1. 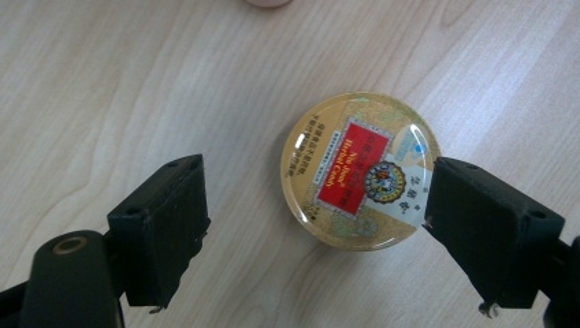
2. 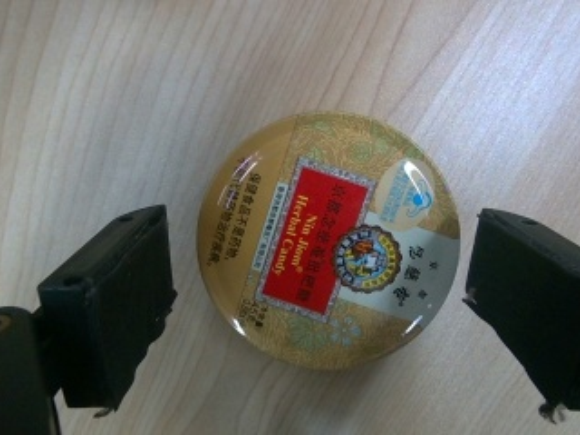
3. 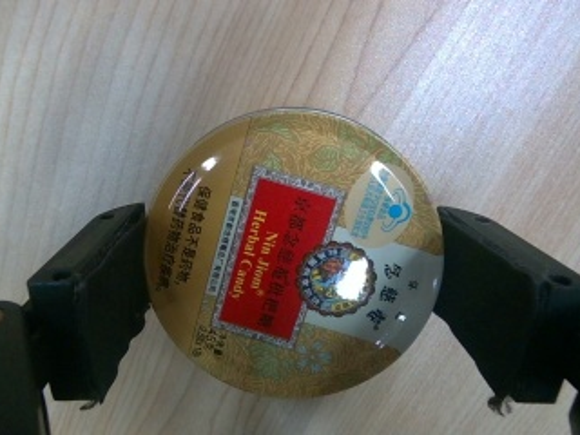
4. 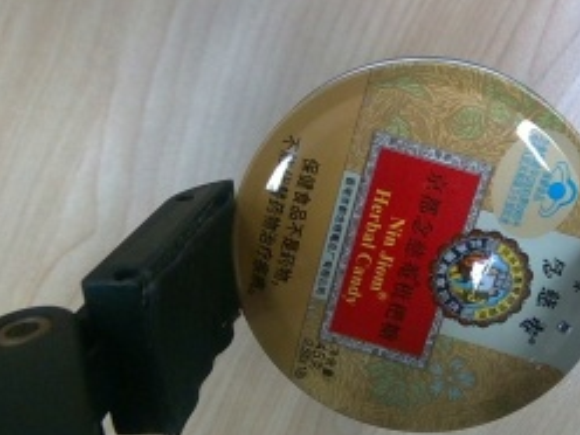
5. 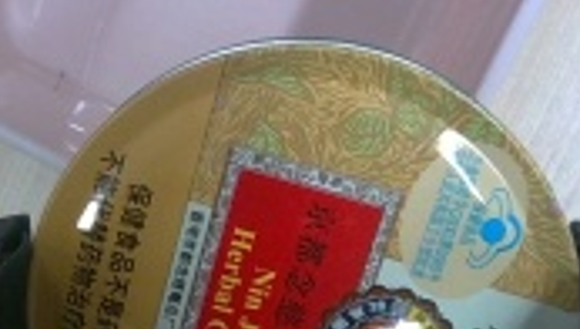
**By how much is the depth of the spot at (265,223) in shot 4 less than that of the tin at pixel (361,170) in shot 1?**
4 cm

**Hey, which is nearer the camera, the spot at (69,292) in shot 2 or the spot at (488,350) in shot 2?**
the spot at (69,292) in shot 2

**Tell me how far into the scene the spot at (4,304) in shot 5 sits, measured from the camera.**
approx. 8 cm

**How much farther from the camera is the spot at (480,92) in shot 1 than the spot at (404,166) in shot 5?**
6 cm

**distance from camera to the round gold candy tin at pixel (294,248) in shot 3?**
approx. 8 cm

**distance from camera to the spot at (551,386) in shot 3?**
approx. 7 cm

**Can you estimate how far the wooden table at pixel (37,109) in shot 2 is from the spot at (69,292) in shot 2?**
approx. 10 cm

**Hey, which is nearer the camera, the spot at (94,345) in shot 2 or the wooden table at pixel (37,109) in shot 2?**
the spot at (94,345) in shot 2

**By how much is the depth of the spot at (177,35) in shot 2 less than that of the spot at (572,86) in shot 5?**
13 cm

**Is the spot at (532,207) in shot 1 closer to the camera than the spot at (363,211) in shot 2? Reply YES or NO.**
YES

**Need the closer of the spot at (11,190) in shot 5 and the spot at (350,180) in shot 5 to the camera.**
the spot at (350,180) in shot 5

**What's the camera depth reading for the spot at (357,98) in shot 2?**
approx. 12 cm

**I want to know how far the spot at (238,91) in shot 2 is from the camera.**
approx. 12 cm

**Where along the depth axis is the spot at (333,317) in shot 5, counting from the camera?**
approx. 9 cm

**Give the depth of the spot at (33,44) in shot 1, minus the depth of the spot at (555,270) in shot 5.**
8 cm

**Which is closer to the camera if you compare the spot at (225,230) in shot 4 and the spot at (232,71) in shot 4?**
the spot at (225,230) in shot 4

